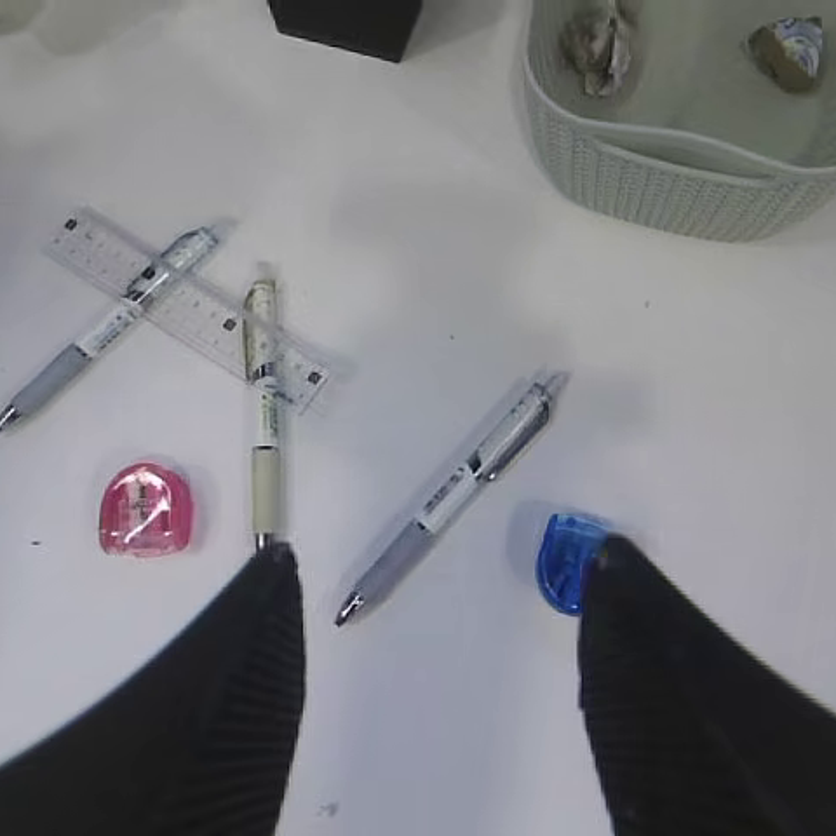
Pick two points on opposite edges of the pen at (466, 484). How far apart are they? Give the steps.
True span: about 15.2 cm
Opposite edges: (338, 626), (565, 375)
Apparent span = sqrt((565 - 338)^2 + (626 - 375)^2) = 338 px
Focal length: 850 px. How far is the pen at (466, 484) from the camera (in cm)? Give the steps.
Depth = focal length * true span / apparent span = 850 * 15.2 / 338 = 38.2 cm
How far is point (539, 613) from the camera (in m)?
0.371
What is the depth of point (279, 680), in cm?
10.1
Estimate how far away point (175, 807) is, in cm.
6.3
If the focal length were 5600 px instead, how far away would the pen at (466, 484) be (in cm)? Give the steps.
Depth = focal length * true span / apparent span = 5600 * 15.2 / 338 = 251.8 cm
